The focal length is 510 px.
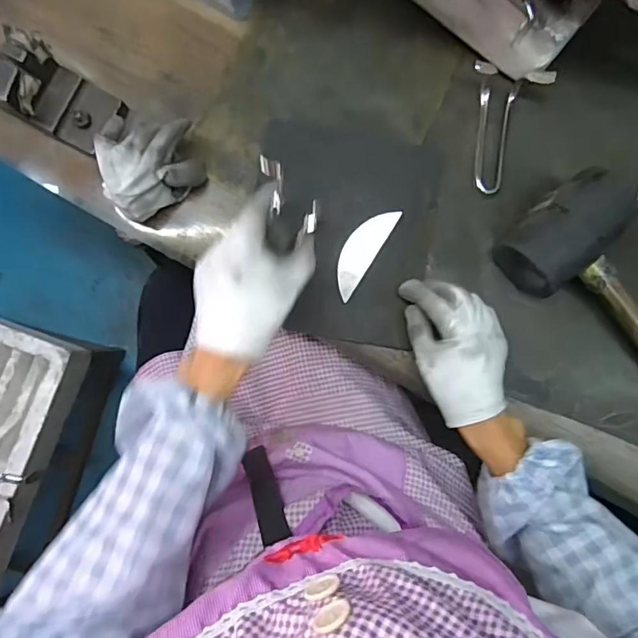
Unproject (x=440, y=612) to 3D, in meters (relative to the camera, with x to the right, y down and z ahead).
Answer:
(0.059, 0.143, 0.250)

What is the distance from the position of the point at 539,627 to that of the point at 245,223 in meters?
0.301

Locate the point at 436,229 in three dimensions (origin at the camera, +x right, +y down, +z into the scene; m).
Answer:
(0.118, -0.090, 0.516)

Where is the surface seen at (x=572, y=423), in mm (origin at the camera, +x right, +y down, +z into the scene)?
(255, 105, 517)

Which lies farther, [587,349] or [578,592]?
[587,349]

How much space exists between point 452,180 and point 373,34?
0.587 ft

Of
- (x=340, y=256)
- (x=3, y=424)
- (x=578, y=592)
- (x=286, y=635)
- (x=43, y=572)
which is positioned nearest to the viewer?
(x=286, y=635)

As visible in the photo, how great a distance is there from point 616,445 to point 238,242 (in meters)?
0.426

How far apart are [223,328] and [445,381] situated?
20.0cm

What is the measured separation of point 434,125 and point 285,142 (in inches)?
6.05

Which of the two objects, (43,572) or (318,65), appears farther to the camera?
(318,65)

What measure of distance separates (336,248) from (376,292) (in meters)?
0.058

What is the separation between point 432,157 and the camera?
1.714ft

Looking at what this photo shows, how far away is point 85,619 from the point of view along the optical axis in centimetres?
32.3

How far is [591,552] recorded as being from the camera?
0.409m

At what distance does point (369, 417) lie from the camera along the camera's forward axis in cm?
54.0

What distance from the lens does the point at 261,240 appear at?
0.380 m

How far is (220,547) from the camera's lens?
439mm

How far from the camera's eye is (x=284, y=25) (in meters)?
0.541

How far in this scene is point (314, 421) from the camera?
1.809 ft

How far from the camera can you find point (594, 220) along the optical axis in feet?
1.492

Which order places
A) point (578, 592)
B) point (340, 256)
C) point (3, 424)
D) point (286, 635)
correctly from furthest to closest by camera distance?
1. point (3, 424)
2. point (340, 256)
3. point (578, 592)
4. point (286, 635)
